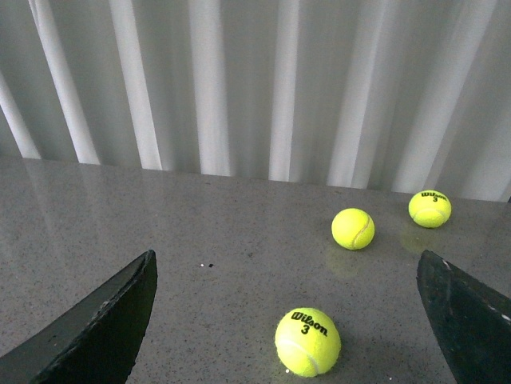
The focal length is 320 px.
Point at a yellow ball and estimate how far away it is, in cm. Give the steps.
Pixel: (306, 342)
Edge pixels: (275, 342), (341, 342)
Span in the image = 341 - 275 = 66 px
Physical span ≈ 7.0 cm
Depth = focal length * physical span / span in the image = 320 * 7.0 / 66 = 33.9 cm
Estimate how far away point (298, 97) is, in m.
0.611
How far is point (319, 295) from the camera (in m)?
0.442
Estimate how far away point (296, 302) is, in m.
0.430
